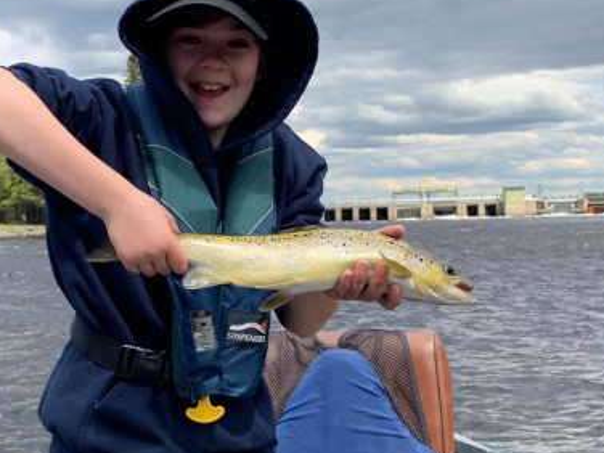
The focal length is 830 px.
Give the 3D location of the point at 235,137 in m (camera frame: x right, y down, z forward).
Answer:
(-0.23, -0.30, 2.79)

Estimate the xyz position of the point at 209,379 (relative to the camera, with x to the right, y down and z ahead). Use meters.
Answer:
(-0.27, 0.45, 2.39)

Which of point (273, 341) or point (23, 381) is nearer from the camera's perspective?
point (273, 341)

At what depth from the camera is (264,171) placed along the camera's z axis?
2.83 meters

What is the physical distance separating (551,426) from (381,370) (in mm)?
9297

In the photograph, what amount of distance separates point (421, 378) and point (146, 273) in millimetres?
3198

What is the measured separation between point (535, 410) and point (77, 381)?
1321 centimetres

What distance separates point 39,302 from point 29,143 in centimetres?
2930

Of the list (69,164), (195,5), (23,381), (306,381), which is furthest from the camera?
(23,381)

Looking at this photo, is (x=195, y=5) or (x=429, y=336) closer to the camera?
(x=195, y=5)

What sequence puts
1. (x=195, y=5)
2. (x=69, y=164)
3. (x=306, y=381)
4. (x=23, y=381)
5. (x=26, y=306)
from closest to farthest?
(x=69, y=164), (x=195, y=5), (x=306, y=381), (x=23, y=381), (x=26, y=306)

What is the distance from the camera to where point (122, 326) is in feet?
7.73

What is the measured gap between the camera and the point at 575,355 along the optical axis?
20.0 metres

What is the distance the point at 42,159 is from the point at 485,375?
16299mm

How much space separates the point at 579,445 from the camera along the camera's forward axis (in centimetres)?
1247

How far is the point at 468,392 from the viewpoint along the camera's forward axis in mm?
15720

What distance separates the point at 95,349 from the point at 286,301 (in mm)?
725

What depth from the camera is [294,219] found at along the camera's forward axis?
302 centimetres

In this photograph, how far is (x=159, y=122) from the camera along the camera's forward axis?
102 inches

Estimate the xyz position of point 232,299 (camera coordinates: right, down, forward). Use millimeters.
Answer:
(-217, 225, 2543)

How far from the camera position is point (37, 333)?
22.3 meters

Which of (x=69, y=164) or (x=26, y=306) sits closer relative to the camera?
(x=69, y=164)

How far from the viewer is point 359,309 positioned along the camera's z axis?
32.7m
